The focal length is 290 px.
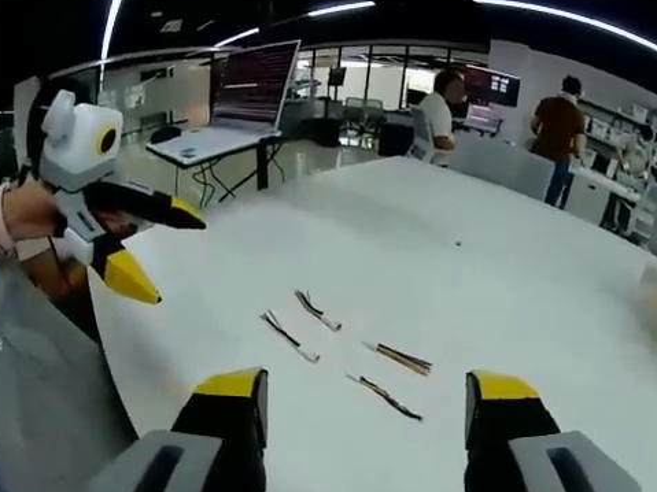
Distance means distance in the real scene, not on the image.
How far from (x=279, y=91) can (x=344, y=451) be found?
712mm

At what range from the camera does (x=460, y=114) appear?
321.0cm

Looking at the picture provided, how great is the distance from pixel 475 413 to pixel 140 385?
328 mm

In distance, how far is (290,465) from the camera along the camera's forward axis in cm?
19.7

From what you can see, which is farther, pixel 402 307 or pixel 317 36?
pixel 317 36

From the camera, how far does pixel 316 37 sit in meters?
5.38

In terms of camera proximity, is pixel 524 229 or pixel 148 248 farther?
pixel 524 229

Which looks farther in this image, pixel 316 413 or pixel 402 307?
pixel 402 307

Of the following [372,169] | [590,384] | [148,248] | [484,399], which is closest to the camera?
[484,399]

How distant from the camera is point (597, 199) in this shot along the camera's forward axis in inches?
72.38

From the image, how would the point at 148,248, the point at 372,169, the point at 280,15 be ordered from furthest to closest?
the point at 280,15 → the point at 372,169 → the point at 148,248

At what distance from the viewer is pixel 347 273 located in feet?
1.46

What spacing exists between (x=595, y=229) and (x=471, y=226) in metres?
0.59

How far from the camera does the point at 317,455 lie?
20.7 centimetres

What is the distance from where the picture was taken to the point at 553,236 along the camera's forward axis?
600mm

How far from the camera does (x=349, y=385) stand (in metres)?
0.28

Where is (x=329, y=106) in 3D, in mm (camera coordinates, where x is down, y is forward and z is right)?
(-2869, 5481, -29)

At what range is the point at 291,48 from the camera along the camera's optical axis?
0.59m

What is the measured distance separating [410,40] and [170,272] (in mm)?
6096

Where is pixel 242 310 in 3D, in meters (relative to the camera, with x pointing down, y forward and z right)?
(0.084, 0.366, -0.115)

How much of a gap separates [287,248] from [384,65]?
6227 millimetres

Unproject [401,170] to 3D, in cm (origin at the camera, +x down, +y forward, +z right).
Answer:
(-27.3, 99.5, 25.7)

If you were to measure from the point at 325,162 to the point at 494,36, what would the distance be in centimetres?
380.8
